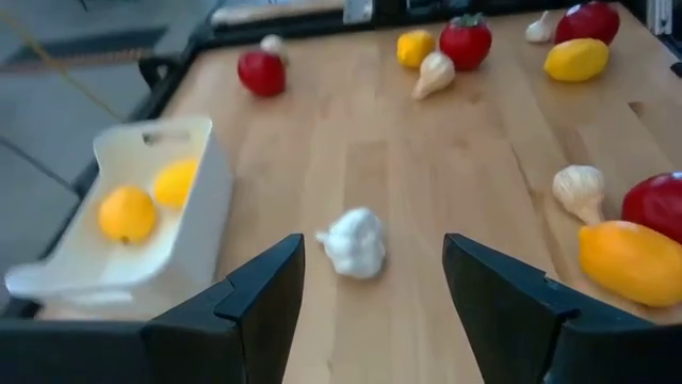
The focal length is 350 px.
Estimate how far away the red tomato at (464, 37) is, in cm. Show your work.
Physical span ≈ 6.6 cm
Edges: (449, 23), (484, 57)
Span in the image = √((484 − 449)² + (57 − 23)²) = 49 px
Depth = focal length × physical span / span in the image = 350 × 6.6 / 49 = 47.1 cm
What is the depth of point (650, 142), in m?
0.359
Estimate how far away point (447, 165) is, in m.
0.381
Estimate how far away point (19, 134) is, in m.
2.172
